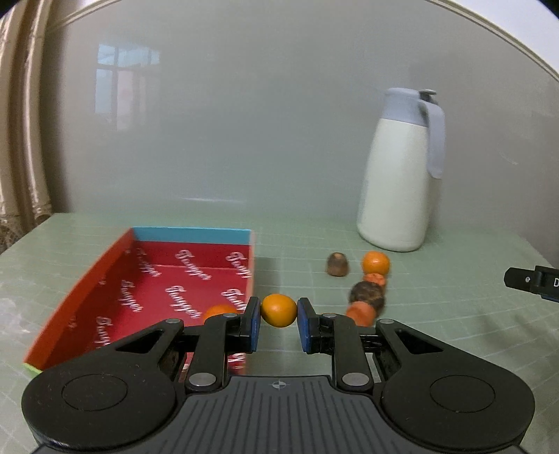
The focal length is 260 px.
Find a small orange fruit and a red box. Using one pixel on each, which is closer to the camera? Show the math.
Small orange fruit: pixel (279, 309), depth ≈ 13.5 cm
Red box: pixel (167, 280), depth ≈ 30.9 cm
Compare the depths: 13.5 < 30.9
Answer: small orange fruit
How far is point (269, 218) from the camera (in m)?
0.516
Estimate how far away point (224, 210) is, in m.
0.537
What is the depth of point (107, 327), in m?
0.223
